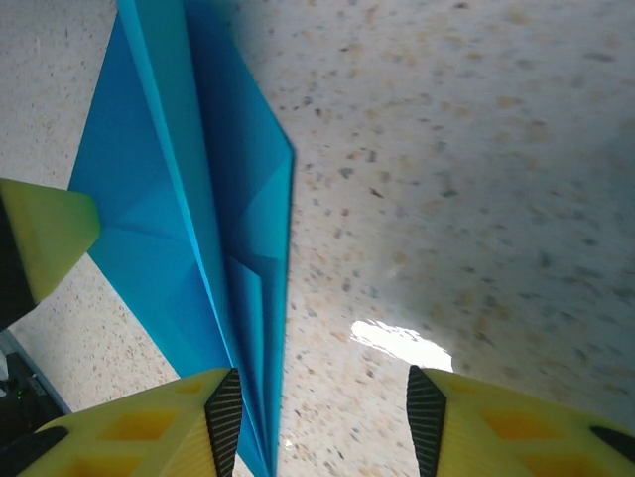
Does the blue paper near <184, 163> lie closer than 180mm to the tips of the claw?
=> yes
